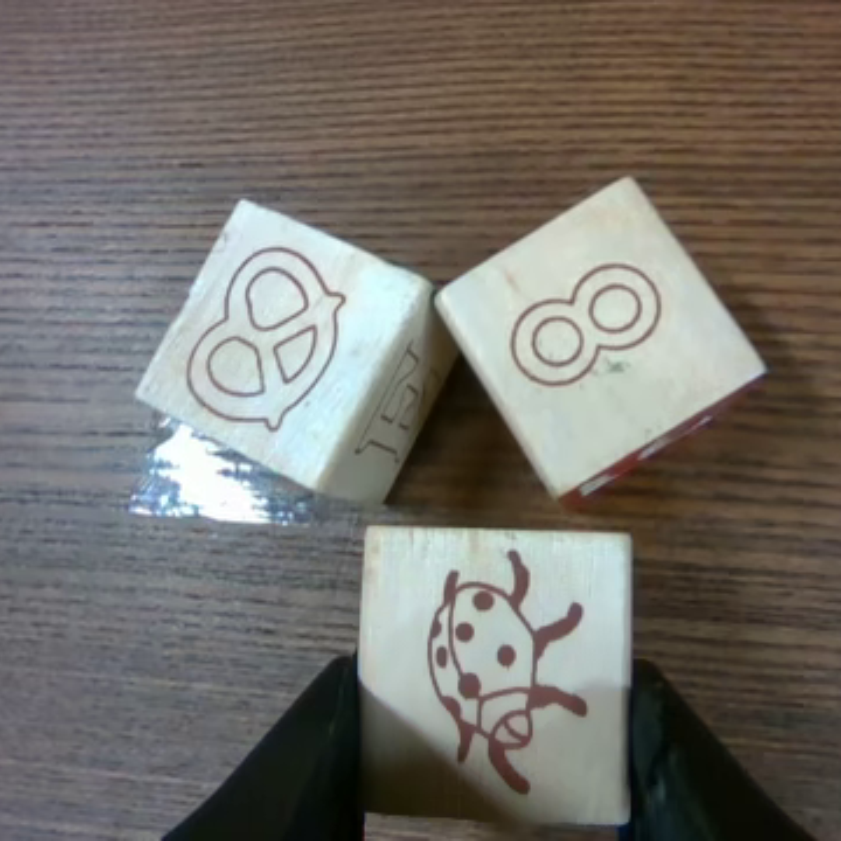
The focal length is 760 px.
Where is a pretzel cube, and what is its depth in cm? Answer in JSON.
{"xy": [290, 346], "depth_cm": 9.7}
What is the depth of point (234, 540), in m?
0.125
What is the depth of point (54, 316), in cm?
13.6
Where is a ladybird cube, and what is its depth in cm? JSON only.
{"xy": [501, 643], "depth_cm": 8.3}
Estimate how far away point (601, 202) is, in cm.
9.5
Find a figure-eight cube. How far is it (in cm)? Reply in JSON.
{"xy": [599, 332], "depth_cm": 9.3}
